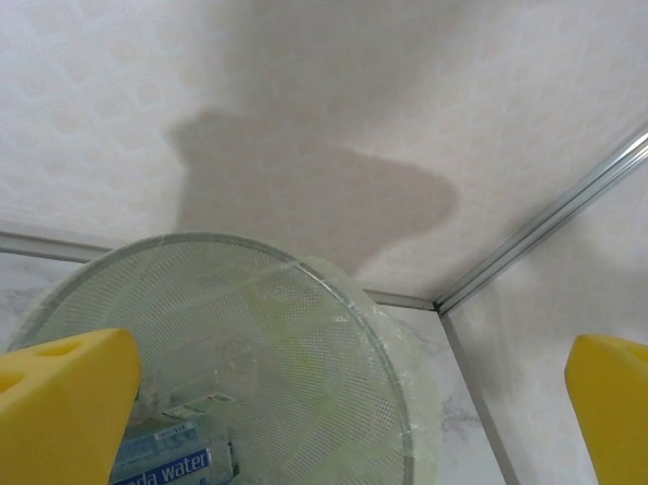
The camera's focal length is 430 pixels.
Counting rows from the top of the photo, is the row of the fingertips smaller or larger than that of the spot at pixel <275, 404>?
Smaller
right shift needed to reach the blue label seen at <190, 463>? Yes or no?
No
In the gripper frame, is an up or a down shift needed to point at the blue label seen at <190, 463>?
Down
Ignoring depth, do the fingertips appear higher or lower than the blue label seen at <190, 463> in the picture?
Higher
